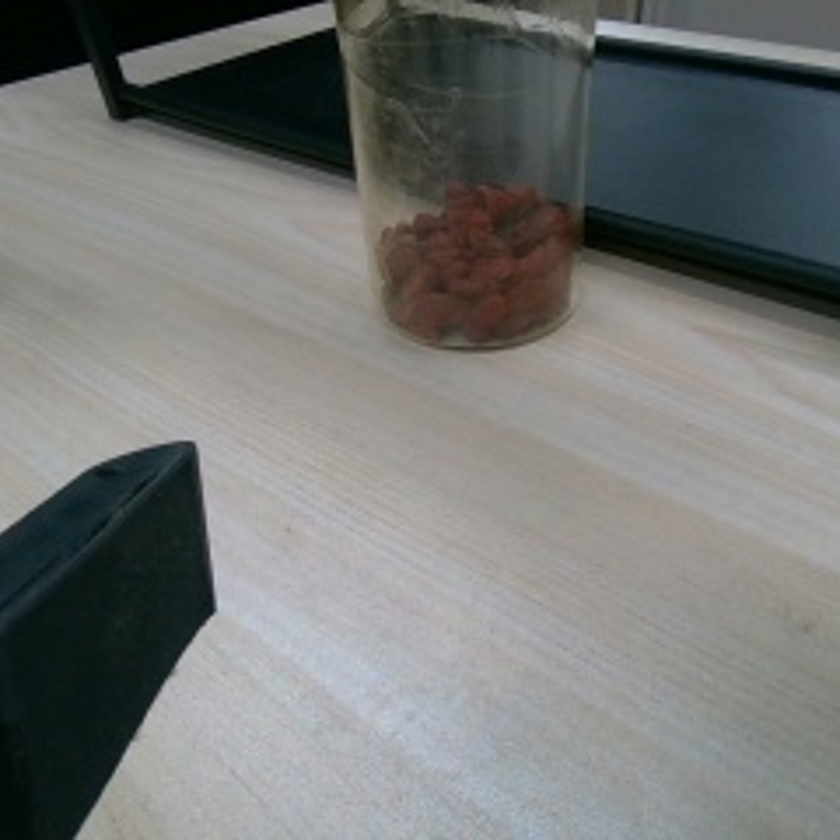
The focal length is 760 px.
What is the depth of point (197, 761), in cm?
13.0
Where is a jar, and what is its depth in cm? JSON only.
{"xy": [463, 71], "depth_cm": 18.0}
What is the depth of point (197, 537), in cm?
8.7
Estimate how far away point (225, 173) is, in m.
0.331
